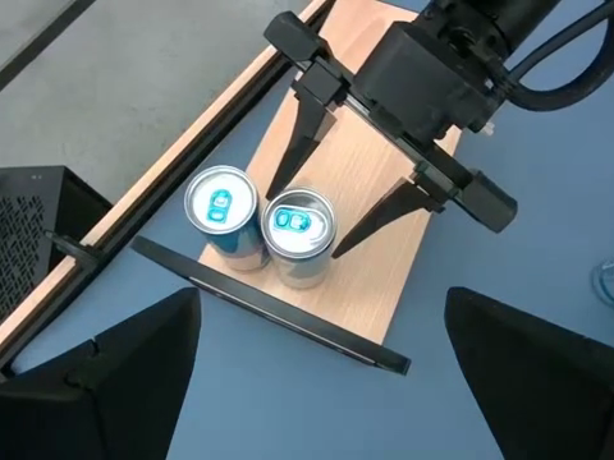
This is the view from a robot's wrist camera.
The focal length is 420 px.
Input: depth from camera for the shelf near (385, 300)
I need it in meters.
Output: 0.404 m
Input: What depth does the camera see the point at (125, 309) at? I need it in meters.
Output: 0.441 m
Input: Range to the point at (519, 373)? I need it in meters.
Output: 0.080 m
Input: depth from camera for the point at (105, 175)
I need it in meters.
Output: 1.372 m
